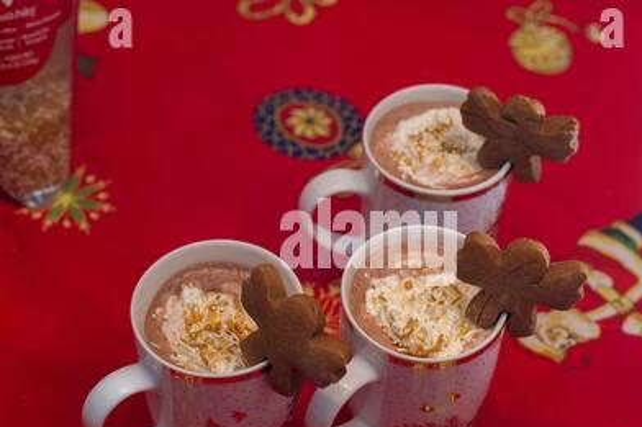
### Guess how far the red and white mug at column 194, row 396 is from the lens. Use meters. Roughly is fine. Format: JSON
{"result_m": 0.91}

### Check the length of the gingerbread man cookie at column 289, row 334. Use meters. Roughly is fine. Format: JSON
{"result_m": 0.07}

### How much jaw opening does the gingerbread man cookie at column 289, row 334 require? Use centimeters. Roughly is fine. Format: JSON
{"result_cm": 5}

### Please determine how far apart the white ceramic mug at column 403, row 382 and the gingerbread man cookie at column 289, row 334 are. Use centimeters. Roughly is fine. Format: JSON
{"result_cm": 7}

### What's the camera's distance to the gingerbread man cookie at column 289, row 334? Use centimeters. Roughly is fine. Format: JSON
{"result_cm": 89}

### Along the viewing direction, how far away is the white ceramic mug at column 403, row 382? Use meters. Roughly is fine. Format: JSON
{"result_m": 0.93}

